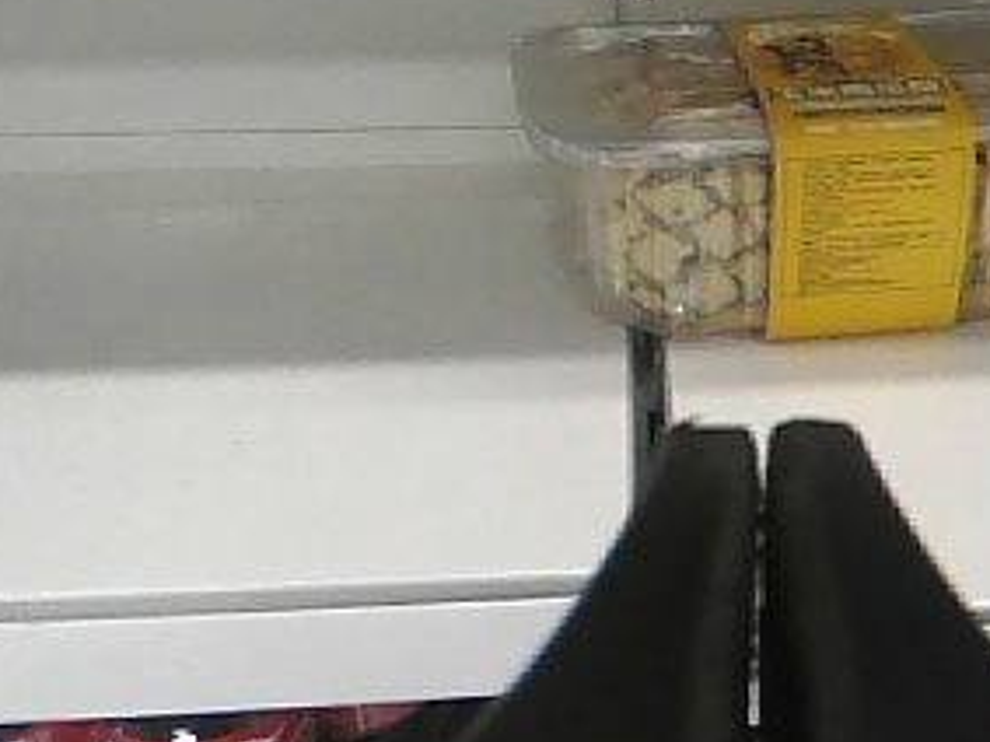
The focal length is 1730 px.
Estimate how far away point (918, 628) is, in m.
0.089
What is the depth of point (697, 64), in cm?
67.4
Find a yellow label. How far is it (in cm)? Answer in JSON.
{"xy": [872, 127], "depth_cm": 60.2}
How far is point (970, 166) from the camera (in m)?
0.614
